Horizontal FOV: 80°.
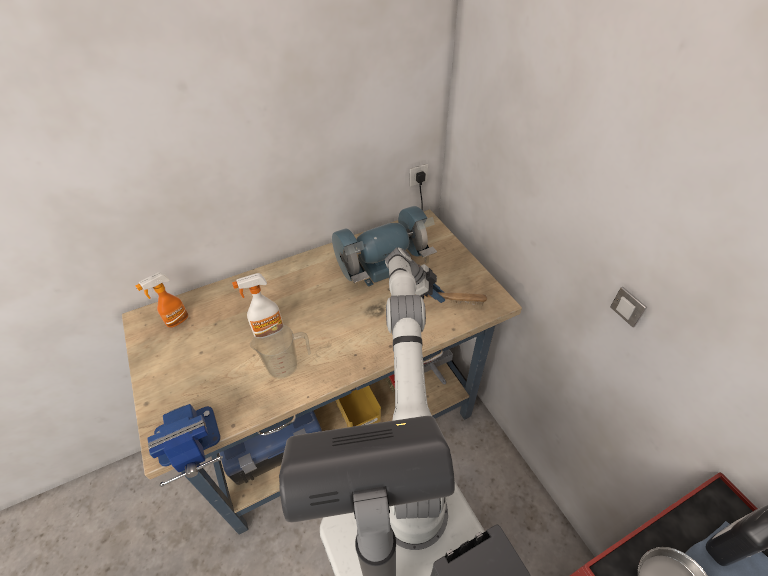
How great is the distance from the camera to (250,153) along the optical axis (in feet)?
4.812

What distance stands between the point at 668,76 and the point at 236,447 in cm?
179.5

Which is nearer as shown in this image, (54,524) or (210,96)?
(210,96)

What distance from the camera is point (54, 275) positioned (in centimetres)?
143.7

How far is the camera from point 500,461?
2.158 m

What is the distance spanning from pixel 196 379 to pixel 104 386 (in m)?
0.669

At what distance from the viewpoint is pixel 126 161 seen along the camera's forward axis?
4.298 ft

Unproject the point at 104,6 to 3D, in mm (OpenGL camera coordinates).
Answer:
(-654, 659, -1061)

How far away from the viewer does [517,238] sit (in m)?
1.599

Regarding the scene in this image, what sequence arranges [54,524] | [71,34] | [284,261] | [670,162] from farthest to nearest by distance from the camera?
[54,524] → [284,261] → [71,34] → [670,162]

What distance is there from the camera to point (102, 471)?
2.160 m

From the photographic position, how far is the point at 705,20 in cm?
84.1

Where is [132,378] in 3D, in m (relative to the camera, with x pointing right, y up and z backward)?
(-0.810, -0.291, -1.460)

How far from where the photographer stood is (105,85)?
116.5 cm

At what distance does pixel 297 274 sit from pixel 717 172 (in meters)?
1.331

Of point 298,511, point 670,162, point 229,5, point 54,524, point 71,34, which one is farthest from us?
point 54,524

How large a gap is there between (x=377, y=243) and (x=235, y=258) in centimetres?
55.0

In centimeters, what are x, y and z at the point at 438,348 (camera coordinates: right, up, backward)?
(18.6, -20.6, -154.4)

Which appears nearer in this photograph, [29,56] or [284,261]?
[29,56]

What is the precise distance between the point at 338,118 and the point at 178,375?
997 mm

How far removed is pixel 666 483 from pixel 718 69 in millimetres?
1135

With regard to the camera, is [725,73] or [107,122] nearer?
[725,73]

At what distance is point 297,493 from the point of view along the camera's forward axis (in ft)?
1.497
